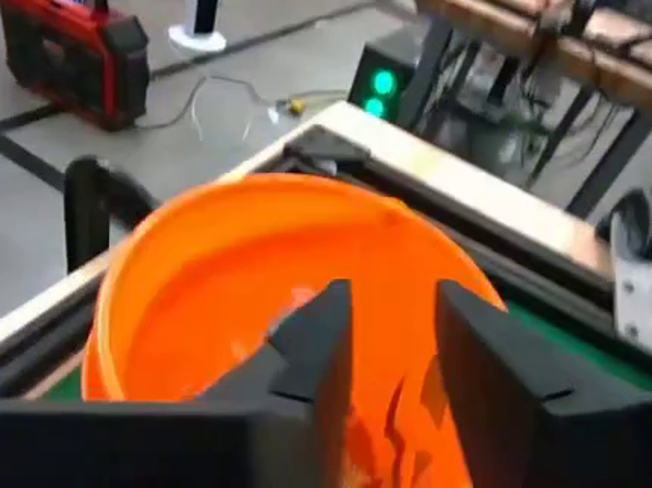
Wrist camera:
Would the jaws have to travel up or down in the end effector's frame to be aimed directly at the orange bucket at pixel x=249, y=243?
down
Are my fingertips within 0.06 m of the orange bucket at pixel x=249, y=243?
no
